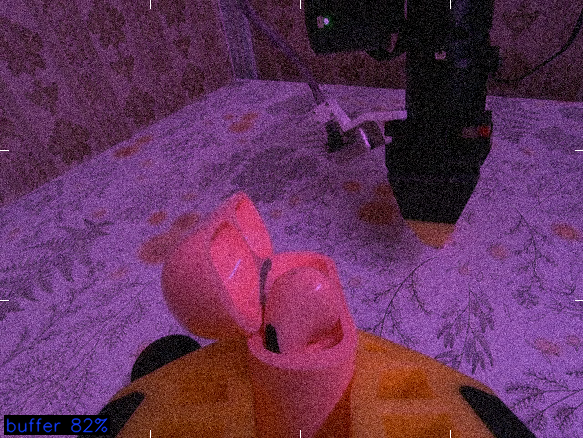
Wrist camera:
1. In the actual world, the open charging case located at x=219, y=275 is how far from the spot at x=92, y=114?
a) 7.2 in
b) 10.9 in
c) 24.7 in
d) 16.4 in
c)
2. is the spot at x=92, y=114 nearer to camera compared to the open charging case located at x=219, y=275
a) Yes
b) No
b)
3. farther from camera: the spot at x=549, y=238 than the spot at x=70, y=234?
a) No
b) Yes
a)
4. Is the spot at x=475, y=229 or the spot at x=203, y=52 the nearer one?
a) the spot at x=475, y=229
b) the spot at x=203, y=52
a)
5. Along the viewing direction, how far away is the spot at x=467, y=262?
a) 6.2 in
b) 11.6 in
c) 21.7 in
b)
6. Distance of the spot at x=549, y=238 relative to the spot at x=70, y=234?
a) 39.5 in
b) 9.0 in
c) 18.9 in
c)
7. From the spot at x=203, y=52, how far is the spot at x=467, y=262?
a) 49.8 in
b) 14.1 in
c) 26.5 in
c)
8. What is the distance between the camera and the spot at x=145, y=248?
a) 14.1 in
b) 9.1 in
a)
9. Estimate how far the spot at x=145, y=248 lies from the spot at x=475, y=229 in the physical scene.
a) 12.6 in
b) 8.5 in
a)
